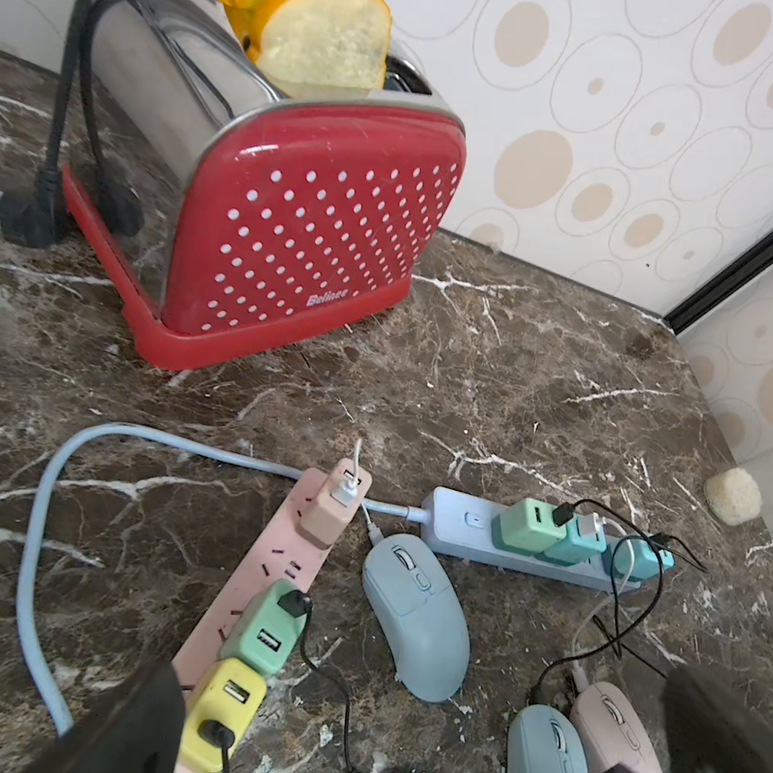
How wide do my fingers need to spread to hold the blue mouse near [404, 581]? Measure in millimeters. Just about 56 mm.
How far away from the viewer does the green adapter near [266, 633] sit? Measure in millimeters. Estimated at 253 mm.
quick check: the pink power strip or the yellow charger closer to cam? The closer one is the yellow charger.
